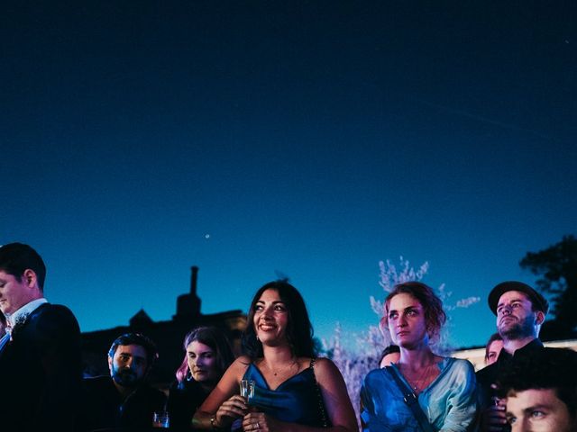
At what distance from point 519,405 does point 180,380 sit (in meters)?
3.64

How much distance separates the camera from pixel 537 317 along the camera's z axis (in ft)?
17.2

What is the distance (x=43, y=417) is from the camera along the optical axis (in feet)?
12.7

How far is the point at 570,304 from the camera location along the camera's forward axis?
1224 inches

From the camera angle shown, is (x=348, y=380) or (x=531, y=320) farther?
(x=348, y=380)

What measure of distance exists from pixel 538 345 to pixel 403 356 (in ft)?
4.77

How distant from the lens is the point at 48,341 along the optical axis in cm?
410

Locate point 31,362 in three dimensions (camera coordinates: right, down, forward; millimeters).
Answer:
(-1665, 948, 4004)

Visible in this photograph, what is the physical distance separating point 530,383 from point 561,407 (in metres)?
0.17

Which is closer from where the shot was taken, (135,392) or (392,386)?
(392,386)

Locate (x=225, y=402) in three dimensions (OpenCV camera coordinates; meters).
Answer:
(-0.36, 1.06, 3.52)

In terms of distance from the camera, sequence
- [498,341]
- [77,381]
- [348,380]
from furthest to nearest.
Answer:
[348,380]
[498,341]
[77,381]

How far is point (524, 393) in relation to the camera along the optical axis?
9.66 feet

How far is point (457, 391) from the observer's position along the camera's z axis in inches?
150

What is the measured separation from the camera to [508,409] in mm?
2979

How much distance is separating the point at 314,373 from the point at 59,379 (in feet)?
5.41

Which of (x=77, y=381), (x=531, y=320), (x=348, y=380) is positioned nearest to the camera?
(x=77, y=381)

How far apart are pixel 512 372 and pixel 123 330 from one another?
33311 millimetres

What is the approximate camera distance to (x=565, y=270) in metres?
33.4

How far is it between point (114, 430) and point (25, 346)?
5.58 feet

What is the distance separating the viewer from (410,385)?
3969mm

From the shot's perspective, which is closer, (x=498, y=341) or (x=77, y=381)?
(x=77, y=381)

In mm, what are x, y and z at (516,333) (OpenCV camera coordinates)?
(1863, 963, 5066)
